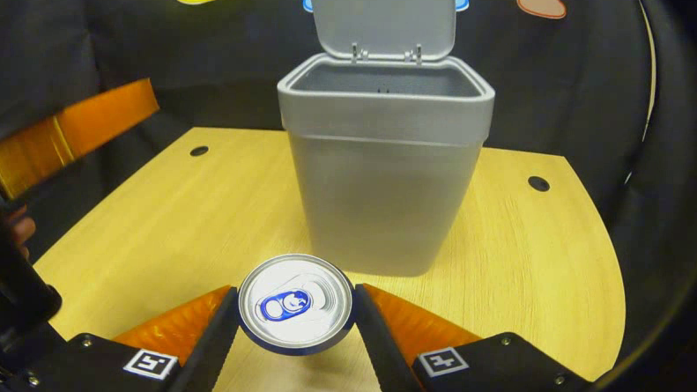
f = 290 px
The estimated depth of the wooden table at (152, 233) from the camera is 41.5 centimeters.
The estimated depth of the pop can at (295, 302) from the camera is 12.7 centimeters.
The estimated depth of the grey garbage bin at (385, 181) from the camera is 26.0 centimeters.
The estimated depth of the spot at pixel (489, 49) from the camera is 48.0 centimeters.
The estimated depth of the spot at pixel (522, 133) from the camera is 61.5 centimeters.
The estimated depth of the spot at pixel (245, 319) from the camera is 11.8 centimeters.
